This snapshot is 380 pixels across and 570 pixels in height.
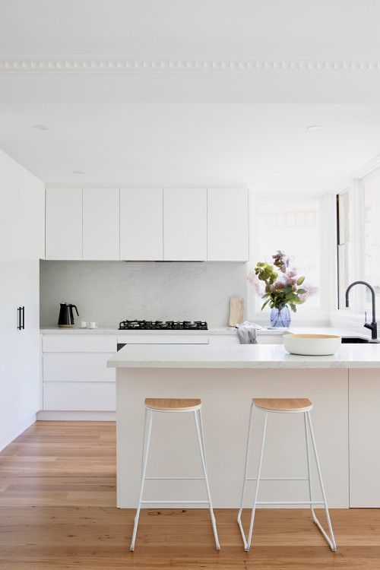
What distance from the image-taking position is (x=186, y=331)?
15.8 feet

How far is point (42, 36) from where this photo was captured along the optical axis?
2.63 m

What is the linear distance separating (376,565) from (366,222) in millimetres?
3102

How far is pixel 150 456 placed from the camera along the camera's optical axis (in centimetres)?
283

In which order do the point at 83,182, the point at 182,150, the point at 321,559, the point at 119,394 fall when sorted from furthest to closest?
the point at 83,182, the point at 182,150, the point at 119,394, the point at 321,559

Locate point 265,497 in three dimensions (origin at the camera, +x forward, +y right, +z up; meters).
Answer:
(2.81, 0.45, -1.26)

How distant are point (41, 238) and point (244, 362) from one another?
3126mm

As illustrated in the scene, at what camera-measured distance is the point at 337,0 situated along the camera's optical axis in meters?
2.31

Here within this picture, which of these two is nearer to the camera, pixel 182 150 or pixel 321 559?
pixel 321 559

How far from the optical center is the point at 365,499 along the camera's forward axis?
2.80 meters

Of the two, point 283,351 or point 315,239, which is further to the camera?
point 315,239

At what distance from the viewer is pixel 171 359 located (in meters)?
2.61

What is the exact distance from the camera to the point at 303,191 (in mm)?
5566

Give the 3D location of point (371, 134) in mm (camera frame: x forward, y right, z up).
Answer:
(3520, 1349, 1117)

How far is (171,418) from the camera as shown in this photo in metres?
2.85

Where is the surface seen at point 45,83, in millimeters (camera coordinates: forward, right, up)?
(2910, -886, 1242)

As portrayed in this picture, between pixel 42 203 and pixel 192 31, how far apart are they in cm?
291

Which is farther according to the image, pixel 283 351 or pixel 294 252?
pixel 294 252

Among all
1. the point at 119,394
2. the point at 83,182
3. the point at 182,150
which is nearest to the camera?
the point at 119,394

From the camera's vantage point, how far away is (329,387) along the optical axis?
111 inches

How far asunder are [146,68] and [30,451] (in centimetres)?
304

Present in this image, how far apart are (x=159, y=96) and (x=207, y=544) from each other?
254 cm

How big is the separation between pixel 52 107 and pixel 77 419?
3150 millimetres
